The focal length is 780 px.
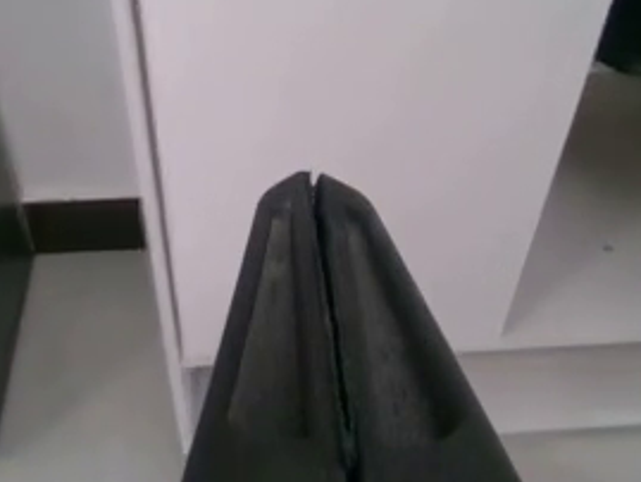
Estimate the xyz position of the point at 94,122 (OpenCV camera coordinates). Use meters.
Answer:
(-0.243, -0.127, 0.813)

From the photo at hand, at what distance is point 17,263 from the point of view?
2.793ft

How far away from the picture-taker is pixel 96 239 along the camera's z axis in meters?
0.913

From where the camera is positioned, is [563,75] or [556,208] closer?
[563,75]

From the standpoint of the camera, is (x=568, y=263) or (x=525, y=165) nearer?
(x=525, y=165)

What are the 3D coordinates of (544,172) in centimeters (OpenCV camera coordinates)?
(14.9, -4.6, 53.5)

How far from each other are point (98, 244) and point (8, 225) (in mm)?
124

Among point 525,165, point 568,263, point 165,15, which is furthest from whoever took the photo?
point 568,263

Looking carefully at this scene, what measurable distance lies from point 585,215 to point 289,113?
0.406 metres

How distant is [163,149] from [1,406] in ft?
1.374

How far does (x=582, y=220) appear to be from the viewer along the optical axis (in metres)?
0.771

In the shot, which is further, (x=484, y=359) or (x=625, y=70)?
(x=484, y=359)

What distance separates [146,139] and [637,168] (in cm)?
55.4

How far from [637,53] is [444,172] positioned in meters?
0.157

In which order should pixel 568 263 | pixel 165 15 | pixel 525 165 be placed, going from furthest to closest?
pixel 568 263, pixel 525 165, pixel 165 15

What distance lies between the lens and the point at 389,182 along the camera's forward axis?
0.525 metres

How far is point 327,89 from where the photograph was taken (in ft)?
1.533

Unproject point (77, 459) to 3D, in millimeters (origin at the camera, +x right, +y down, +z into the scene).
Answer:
(-237, 212, 738)

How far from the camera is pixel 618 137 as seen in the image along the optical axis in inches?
33.48

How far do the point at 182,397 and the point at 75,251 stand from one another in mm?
331

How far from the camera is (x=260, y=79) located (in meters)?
0.456

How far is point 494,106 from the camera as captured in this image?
49.2 cm

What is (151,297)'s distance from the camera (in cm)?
88.0
